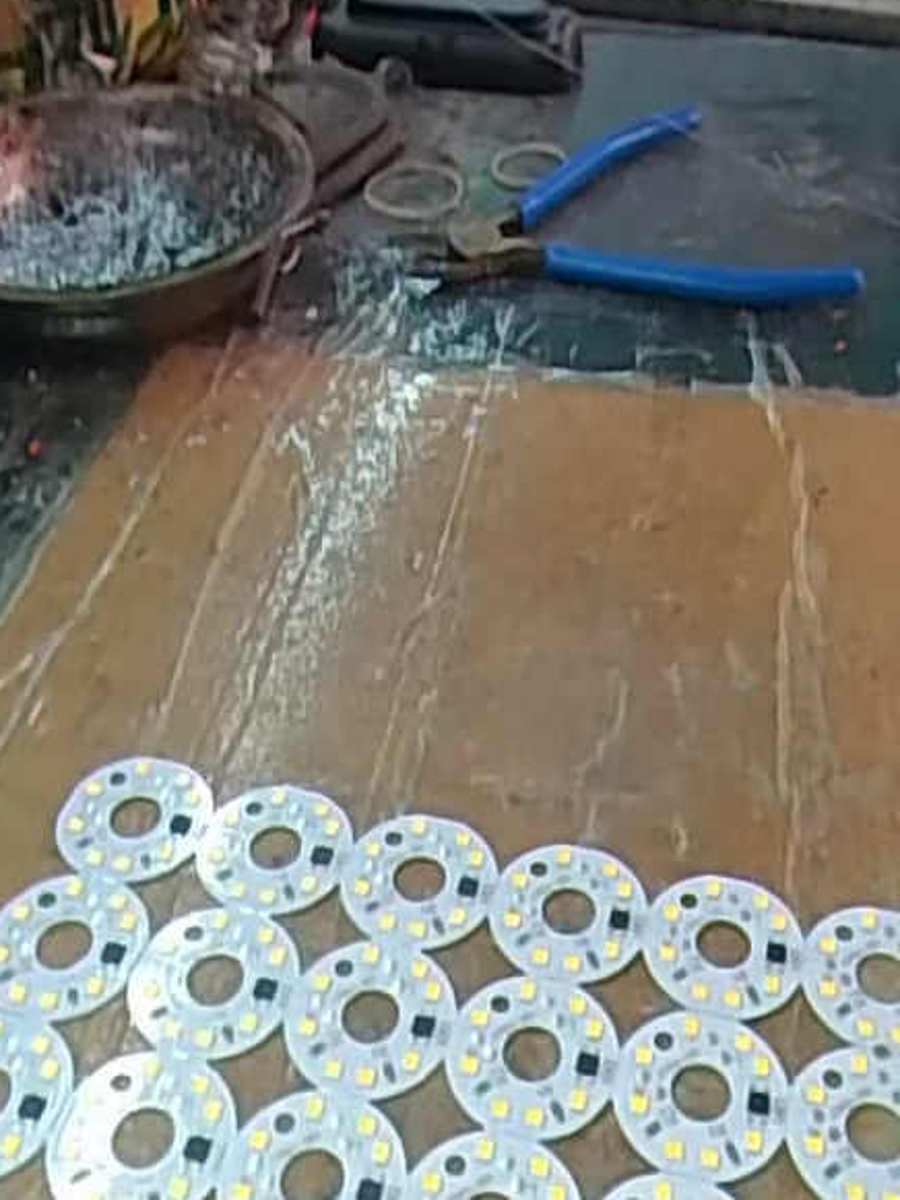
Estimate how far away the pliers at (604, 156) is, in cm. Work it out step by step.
Edge pixels: (426, 255), (865, 286)
Real size parallel to the image plane ≈ 15.1 cm
Size in pixels = √((865 − 426)² + (286 − 255)²) = 440 px
Focal length ≈ 1340 px
Depth = focal length × real size / size in pixels = 1340 × 15.1 / 440 = 46.0 cm
